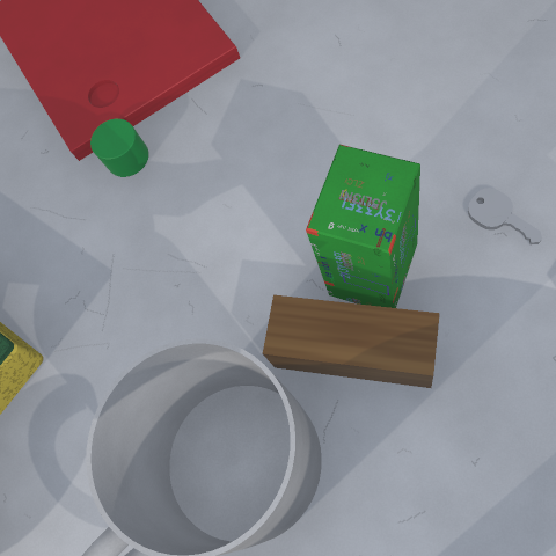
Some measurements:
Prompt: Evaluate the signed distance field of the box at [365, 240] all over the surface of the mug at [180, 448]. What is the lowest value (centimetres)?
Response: 5.3

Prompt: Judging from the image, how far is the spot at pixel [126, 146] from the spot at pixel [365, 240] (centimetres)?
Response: 17.4

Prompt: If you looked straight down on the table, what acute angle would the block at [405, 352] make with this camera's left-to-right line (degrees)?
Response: 10

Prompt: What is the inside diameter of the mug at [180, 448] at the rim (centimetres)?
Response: 7.4

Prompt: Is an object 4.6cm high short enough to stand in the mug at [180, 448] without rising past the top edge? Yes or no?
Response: yes

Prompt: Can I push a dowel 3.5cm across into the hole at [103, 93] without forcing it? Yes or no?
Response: no

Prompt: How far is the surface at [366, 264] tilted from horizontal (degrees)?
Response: 90

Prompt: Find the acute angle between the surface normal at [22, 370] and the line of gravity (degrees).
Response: 90

